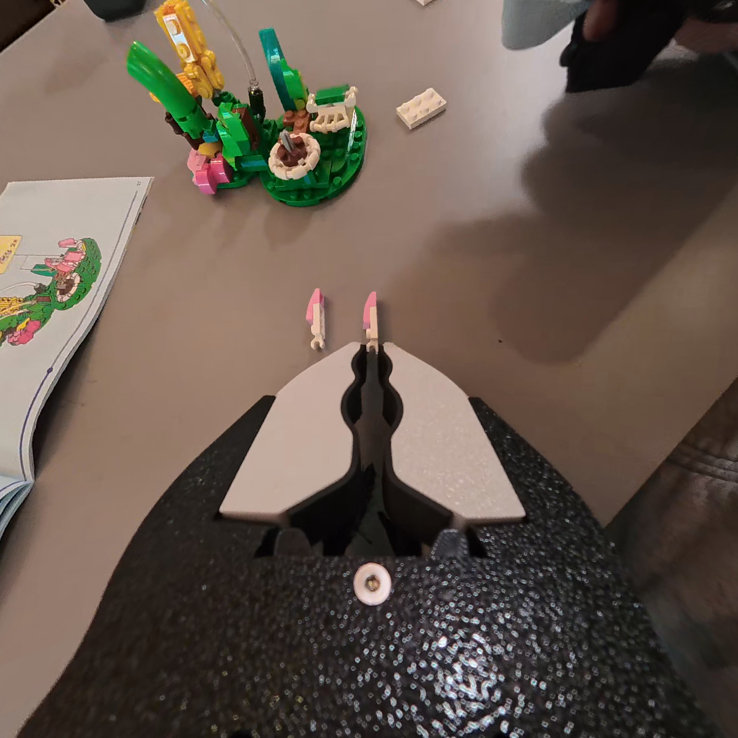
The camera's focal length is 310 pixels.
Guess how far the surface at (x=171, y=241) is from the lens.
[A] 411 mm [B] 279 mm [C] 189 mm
[C] 189 mm
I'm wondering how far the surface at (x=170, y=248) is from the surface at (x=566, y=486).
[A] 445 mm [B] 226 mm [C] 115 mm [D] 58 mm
[B] 226 mm
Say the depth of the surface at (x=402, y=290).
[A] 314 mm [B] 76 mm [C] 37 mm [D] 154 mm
[D] 154 mm
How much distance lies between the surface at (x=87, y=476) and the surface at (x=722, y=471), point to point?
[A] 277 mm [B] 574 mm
[A] 277 mm
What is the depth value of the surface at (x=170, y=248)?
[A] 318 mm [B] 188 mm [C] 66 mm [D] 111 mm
[B] 188 mm
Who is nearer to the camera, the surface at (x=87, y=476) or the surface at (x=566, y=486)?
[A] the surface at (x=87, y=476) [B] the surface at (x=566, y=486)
[B] the surface at (x=566, y=486)
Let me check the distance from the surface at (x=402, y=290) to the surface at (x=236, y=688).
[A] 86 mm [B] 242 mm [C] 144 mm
[C] 144 mm
